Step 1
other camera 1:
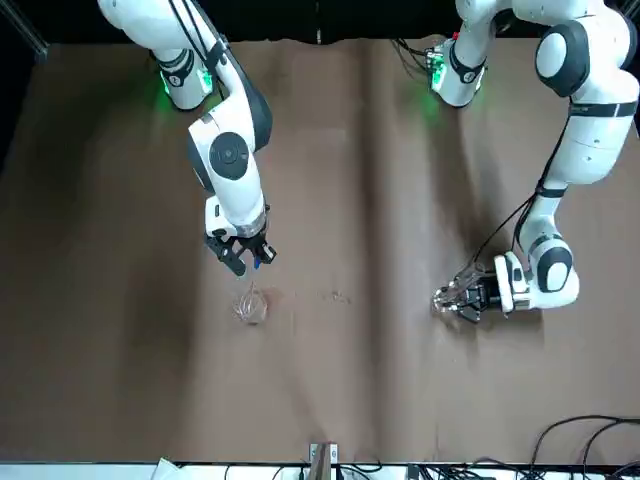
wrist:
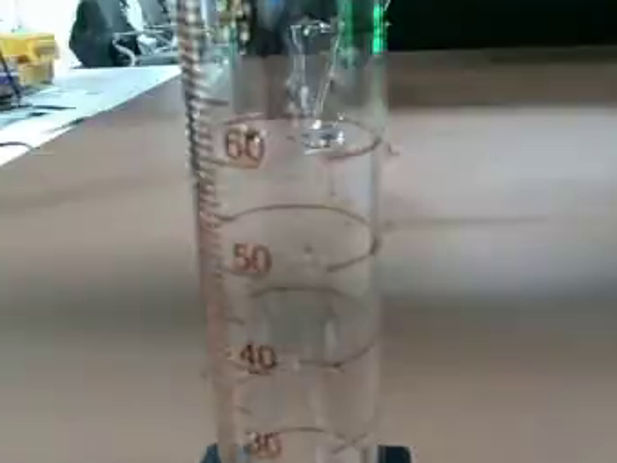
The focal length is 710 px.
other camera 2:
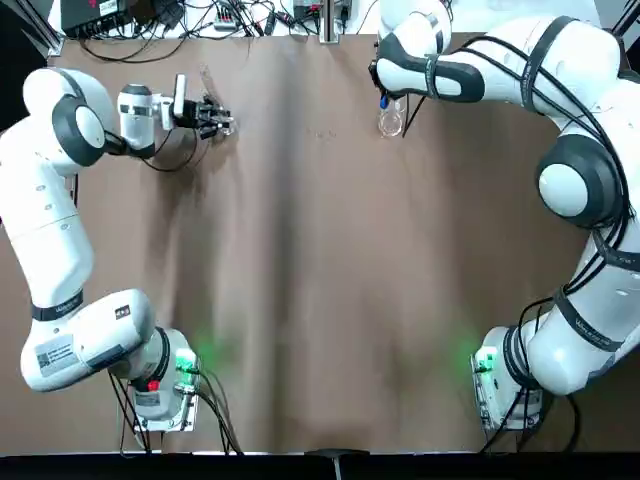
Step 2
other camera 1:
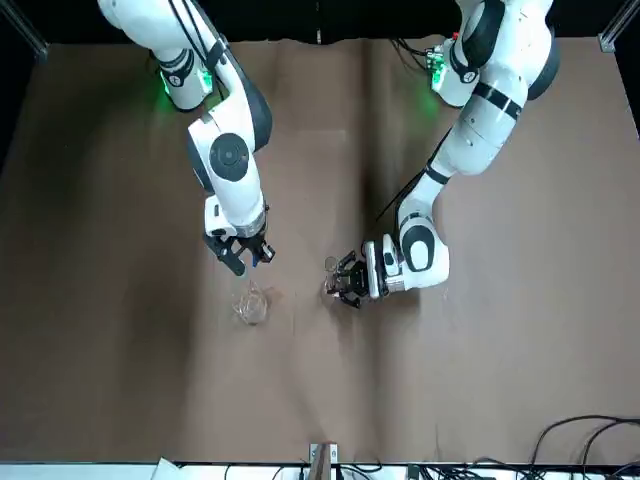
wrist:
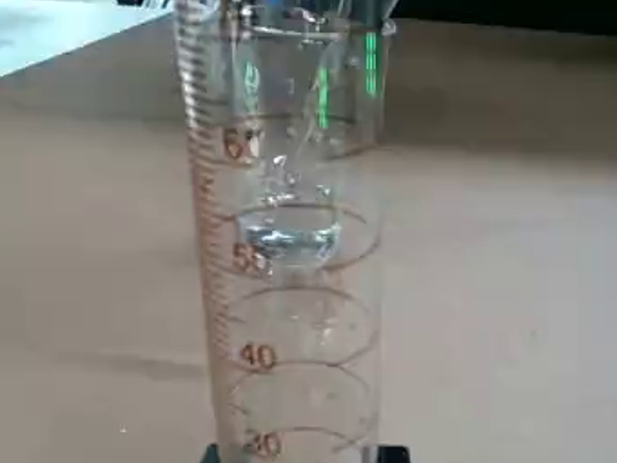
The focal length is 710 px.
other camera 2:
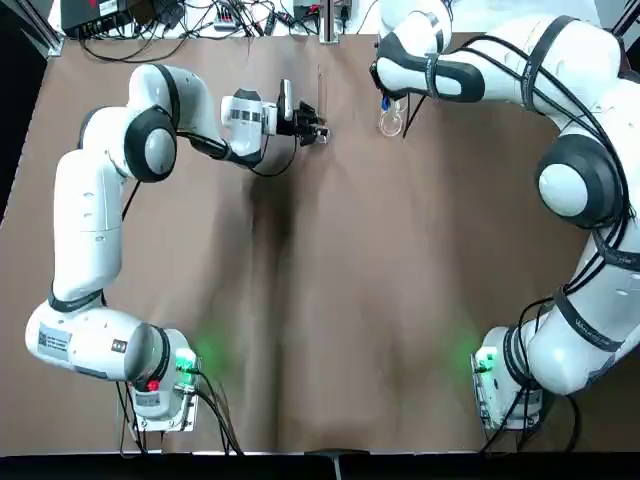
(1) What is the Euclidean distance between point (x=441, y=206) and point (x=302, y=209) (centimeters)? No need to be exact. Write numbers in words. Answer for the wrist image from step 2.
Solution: thirty-six centimetres
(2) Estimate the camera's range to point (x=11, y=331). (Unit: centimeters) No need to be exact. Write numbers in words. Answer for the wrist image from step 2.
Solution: thirty-one centimetres
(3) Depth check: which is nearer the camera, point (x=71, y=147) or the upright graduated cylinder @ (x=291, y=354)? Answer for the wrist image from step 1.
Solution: the upright graduated cylinder @ (x=291, y=354)
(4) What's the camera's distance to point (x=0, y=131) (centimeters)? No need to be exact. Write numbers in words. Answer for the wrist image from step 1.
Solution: eighty-nine centimetres
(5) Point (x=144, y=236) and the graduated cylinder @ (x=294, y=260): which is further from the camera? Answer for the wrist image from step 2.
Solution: point (x=144, y=236)
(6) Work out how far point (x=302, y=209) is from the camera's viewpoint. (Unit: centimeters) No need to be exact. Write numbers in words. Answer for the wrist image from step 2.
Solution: eleven centimetres
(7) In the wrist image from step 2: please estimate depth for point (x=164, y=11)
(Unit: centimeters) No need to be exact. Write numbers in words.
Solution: one hundred twenty centimetres
